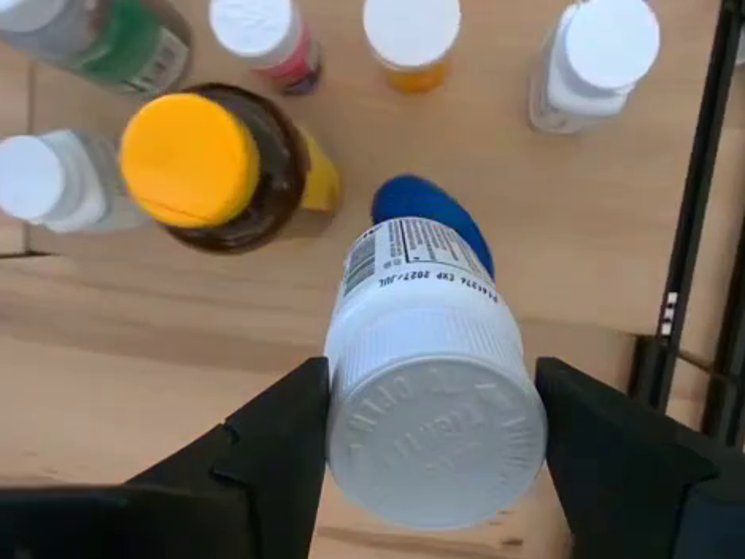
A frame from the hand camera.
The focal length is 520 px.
- Copying the photo's arrangement of the yellow lid and the blue-lidded bottle near (420,196) onto a shelf, which side would the yellow lid occupy, left or right?
1) left 2) right
- 1) left
- If I drag the blue-lidded bottle near (420,196) straight toward the yellow lid, which way does it move in the image, right or left?
1) right 2) left
- 2) left
